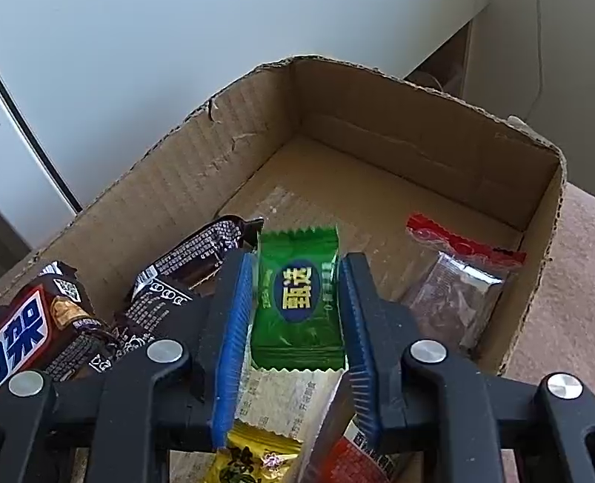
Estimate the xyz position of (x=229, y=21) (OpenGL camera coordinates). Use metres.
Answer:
(-0.046, 0.147, -0.280)

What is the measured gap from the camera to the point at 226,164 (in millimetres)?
248

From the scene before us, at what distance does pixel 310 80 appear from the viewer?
24.9 centimetres

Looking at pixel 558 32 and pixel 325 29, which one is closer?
pixel 325 29

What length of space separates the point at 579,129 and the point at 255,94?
1.892 ft

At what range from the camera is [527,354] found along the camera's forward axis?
19.6 cm

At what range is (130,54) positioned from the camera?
0.239m

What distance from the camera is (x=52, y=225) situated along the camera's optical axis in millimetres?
260

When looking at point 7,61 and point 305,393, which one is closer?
point 305,393

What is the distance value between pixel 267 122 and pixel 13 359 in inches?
7.66

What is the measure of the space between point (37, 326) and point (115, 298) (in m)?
0.108

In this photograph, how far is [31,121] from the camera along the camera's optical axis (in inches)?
8.47

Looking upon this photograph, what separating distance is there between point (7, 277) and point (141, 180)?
0.129 meters

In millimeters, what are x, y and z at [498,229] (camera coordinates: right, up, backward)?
(108, 3, -231)

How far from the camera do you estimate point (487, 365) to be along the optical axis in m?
0.147

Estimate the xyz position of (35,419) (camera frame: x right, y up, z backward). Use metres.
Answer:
(-0.042, -0.032, -0.063)

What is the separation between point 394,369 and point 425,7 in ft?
1.623

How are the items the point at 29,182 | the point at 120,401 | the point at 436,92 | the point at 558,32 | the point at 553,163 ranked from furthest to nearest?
the point at 558,32 > the point at 29,182 > the point at 436,92 > the point at 553,163 > the point at 120,401

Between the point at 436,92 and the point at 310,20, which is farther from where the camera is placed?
the point at 310,20

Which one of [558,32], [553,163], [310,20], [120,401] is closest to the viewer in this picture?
[120,401]

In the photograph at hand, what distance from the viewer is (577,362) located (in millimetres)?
188

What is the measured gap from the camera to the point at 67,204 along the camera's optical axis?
0.263 metres
